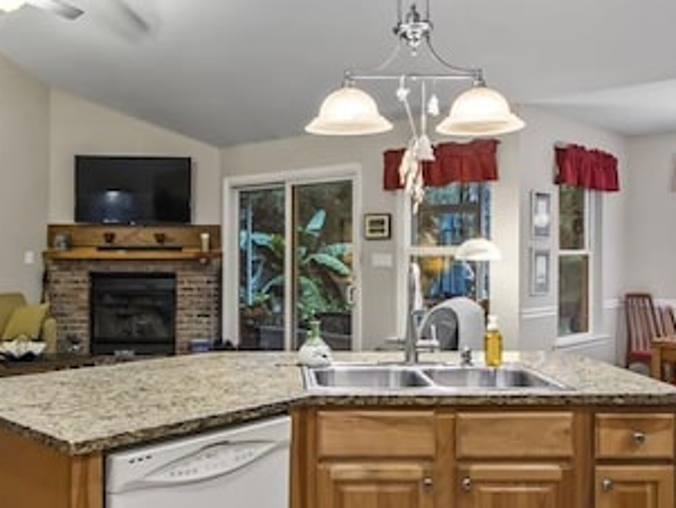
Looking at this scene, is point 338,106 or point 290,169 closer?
point 338,106

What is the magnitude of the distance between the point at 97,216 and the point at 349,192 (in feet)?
8.18

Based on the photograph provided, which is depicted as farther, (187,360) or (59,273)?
(59,273)

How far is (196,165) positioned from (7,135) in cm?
191

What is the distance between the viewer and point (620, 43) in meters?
4.74

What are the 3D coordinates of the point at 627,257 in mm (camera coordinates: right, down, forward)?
(2584, 26, 7525)

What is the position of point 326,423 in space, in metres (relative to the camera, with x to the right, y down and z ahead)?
(-0.04, 0.49, 2.24)

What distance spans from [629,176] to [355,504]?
5.97 m

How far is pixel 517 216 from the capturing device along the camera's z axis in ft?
19.1

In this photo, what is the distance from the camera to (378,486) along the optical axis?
2.27m

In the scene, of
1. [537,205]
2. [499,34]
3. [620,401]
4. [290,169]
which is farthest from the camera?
[290,169]

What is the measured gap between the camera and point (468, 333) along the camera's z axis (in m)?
3.98

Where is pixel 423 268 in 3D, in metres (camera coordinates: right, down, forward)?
(0.66, 0.12, 6.45)

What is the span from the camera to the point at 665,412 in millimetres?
2449

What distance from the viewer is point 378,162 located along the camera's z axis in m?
6.62

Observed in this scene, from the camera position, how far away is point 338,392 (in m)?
2.25

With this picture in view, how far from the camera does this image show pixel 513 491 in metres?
2.36

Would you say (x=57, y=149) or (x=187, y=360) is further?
(x=57, y=149)

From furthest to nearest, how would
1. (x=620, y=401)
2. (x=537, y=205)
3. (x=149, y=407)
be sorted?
1. (x=537, y=205)
2. (x=620, y=401)
3. (x=149, y=407)

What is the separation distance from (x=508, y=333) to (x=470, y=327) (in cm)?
188

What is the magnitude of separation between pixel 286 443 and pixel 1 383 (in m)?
0.86

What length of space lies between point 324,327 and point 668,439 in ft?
16.1

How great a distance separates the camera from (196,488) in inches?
72.9
